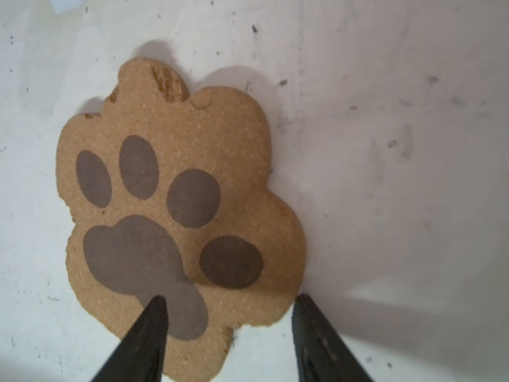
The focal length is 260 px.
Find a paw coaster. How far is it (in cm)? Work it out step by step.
Pixel: (175, 204)
Edges: (78, 115), (282, 315)
Span in the image = √((282 − 78)² + (315 − 115)²) = 286 px
Actual span ≈ 11.5 cm
Depth = focal length × actual span ÷ span in the image = 260 × 11.5 ÷ 286 = 10.5 cm
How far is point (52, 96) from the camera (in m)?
0.131
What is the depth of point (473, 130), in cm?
7.0
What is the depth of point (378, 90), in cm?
7.7
